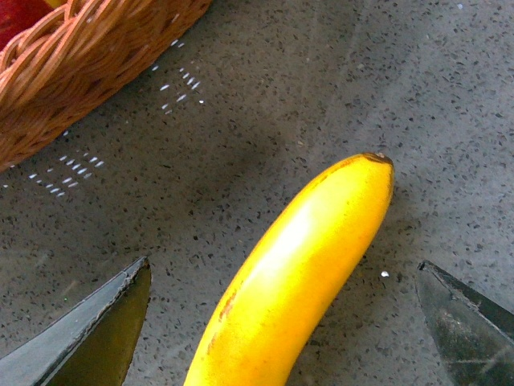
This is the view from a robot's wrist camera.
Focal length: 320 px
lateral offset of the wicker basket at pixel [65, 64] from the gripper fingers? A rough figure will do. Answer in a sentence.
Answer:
The sideways correction needed to align the end effector with the wicker basket at pixel [65, 64] is 8cm left.
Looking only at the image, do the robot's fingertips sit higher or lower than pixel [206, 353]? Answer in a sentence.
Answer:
The robot's fingertips are higher in the image.
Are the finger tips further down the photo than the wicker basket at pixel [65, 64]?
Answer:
Yes.
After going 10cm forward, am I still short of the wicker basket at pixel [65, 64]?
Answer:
No
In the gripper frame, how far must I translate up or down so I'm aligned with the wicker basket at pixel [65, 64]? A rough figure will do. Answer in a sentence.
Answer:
Viewed through the wrist-mounted camera, the wicker basket at pixel [65, 64] is displaced vertically from the gripper's boresight by 5cm up.
